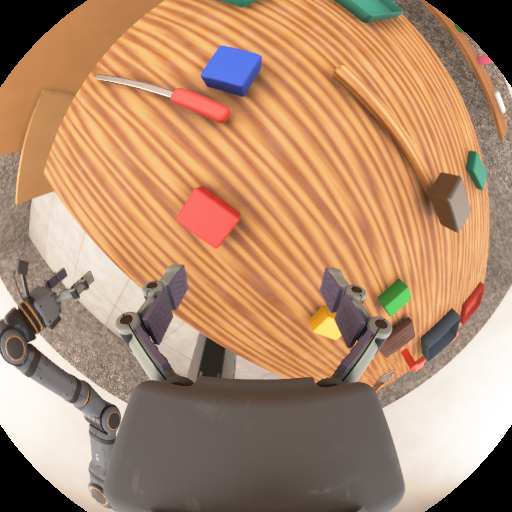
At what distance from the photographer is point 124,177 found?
9.13 inches

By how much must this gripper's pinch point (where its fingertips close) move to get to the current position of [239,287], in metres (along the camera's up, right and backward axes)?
(-0.039, -0.028, -0.184)

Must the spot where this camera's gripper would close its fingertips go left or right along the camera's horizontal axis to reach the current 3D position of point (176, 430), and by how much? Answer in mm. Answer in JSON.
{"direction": "left", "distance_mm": 18}

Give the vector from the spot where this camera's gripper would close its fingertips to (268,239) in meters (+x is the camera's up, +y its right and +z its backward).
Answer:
(0.043, 0.020, -0.145)

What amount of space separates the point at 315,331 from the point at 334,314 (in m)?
0.051

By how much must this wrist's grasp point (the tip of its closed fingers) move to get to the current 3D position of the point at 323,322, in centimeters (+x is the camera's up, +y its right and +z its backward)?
(-10.8, 12.8, -17.7)

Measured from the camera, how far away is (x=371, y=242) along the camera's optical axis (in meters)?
0.285

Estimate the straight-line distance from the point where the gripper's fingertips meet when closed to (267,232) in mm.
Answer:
150

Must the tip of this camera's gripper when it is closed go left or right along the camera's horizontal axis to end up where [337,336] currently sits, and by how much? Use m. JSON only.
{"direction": "right", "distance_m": 0.172}

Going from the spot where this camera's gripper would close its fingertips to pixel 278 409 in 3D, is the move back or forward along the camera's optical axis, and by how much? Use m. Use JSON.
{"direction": "back", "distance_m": 0.104}

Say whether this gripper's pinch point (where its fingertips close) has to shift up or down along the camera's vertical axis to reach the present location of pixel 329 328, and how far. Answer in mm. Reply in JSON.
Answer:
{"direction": "down", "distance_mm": 125}

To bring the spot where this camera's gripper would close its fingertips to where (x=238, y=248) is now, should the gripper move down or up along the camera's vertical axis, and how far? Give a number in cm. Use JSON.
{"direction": "up", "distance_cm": 2.9}

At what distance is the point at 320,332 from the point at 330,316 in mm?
42

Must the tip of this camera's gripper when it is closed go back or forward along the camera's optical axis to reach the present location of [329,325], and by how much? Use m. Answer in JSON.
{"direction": "forward", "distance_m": 0.181}

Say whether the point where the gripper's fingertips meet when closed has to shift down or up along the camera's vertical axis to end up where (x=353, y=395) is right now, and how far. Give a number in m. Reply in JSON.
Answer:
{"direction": "down", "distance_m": 0.022}

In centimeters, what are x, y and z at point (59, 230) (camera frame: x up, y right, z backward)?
(25.0, -192.8, -105.8)

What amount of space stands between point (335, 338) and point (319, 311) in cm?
7.7

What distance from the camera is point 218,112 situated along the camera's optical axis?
176mm

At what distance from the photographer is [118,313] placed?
1.472 m

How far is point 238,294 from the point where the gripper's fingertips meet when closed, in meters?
0.201
